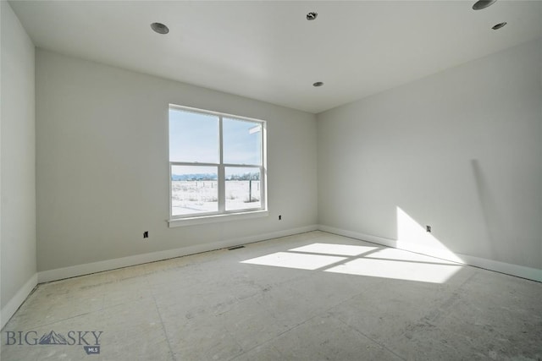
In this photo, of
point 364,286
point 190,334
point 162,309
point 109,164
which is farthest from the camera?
point 109,164

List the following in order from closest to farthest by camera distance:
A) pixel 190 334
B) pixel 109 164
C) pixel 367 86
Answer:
pixel 190 334
pixel 109 164
pixel 367 86

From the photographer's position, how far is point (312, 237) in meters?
4.73

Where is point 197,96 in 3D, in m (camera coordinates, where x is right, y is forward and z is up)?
(-1.23, 3.79, 1.41)

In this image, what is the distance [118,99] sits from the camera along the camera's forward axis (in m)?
3.16

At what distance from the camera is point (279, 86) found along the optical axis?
3896 millimetres

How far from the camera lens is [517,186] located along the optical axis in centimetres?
276

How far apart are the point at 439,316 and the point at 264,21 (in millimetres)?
3234

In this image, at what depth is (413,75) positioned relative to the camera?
3.52 m

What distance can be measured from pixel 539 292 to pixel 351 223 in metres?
2.63

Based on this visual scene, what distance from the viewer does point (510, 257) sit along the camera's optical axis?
2.81 m

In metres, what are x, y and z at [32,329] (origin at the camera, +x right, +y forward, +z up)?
(-1.93, 1.83, -1.21)

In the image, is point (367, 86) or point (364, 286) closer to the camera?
point (364, 286)

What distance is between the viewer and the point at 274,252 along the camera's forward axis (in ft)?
12.3

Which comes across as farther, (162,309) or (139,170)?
(139,170)

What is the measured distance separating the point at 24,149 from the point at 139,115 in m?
1.30

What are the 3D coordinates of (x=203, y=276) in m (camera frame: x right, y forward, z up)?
(-0.84, 2.82, -1.21)

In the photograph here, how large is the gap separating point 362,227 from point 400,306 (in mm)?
2443

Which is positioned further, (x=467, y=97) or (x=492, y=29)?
(x=467, y=97)

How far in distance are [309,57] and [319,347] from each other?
3138 millimetres

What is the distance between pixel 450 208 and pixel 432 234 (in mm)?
495

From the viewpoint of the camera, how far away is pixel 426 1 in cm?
207

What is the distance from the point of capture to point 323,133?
210 inches
